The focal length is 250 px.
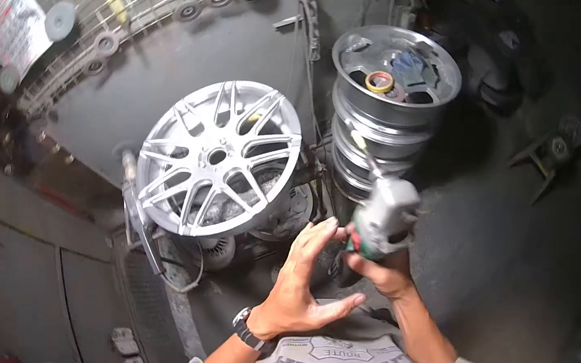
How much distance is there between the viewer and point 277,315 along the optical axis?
0.30 m

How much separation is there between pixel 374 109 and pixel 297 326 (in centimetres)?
78.3

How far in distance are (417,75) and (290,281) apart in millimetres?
795

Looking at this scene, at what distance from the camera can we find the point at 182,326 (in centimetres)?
121.9

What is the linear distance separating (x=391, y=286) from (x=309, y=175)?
20.07 inches

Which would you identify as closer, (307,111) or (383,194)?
(383,194)

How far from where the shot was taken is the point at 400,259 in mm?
326

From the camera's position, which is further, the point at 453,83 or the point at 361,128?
the point at 361,128

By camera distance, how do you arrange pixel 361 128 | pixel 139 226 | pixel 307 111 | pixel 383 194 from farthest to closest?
pixel 307 111 → pixel 361 128 → pixel 139 226 → pixel 383 194

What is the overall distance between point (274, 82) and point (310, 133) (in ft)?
1.48

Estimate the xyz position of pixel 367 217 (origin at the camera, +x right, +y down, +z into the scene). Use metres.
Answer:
(0.094, 0.044, 0.294)

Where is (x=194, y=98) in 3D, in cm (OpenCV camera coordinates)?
(-34.8, -29.8, 82.2)

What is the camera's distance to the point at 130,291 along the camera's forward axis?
1279mm

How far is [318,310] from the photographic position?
0.29 m

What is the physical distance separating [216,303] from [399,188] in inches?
53.19

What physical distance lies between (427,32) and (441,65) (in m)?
0.56

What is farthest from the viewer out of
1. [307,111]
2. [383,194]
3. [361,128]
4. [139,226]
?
[307,111]

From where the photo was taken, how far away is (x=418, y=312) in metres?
0.31

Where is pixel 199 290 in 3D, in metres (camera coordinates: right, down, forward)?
(-0.533, 0.634, 1.299)

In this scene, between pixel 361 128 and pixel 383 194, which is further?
pixel 361 128

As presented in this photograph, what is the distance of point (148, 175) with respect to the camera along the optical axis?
75.0cm

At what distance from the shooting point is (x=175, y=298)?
1.28 m

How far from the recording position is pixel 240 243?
1.32 meters
